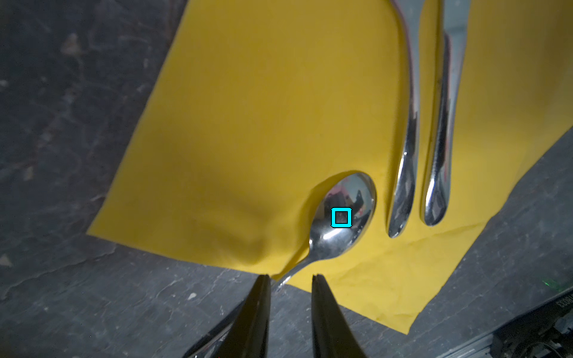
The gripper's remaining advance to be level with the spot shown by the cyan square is 2.3 cm.
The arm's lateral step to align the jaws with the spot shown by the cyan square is 2.8 cm right.
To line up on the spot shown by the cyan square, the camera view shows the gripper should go up.
